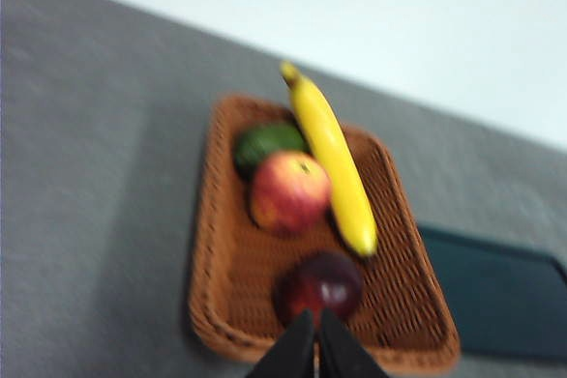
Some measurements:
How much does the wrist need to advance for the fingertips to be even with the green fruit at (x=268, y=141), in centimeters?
29.9 centimetres

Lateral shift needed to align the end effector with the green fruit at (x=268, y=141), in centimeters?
4.6 centimetres to the left

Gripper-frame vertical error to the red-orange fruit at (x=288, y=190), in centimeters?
3.5 centimetres down

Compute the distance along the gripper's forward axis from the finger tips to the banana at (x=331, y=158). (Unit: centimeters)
31.0 centimetres

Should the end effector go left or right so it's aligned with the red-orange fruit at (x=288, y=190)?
left

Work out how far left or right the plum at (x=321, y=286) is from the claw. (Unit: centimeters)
0.2 centimetres to the right

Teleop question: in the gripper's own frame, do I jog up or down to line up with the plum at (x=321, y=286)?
down

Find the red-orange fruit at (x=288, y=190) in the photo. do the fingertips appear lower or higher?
lower

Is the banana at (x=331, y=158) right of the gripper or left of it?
right

